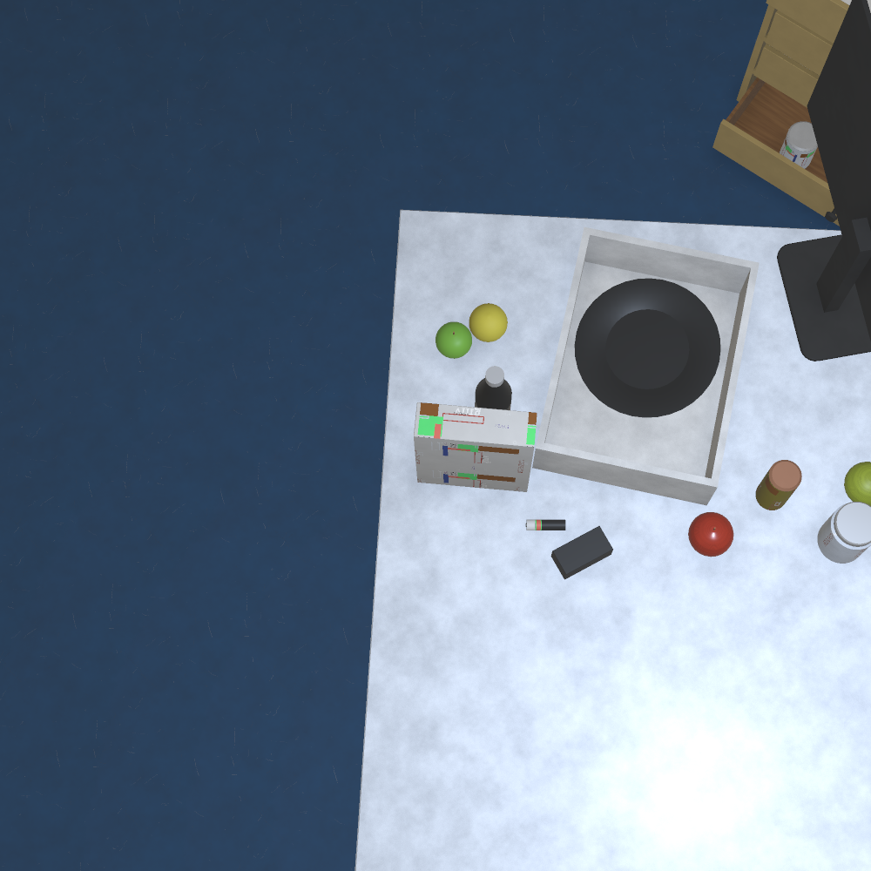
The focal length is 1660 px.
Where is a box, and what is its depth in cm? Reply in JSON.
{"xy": [474, 446], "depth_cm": 256.9}
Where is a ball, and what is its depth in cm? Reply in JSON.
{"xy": [488, 322], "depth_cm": 282.3}
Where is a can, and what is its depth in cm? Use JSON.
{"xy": [779, 484], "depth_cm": 266.4}
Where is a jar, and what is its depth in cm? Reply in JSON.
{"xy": [846, 533], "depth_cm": 264.4}
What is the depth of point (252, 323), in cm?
374.2
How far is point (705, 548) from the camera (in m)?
2.717
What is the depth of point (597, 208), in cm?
381.2
